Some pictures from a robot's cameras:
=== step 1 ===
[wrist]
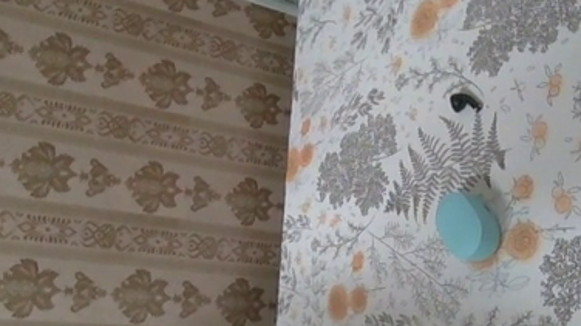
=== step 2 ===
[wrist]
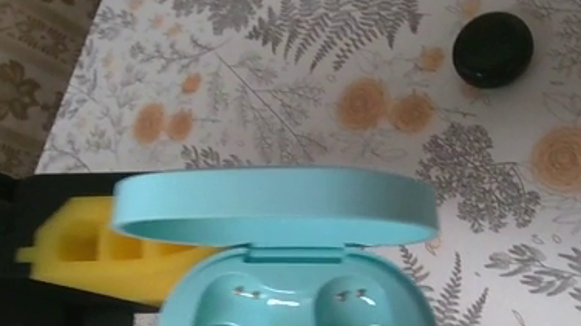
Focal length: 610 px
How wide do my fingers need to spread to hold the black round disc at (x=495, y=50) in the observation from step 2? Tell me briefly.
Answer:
0.050 meters
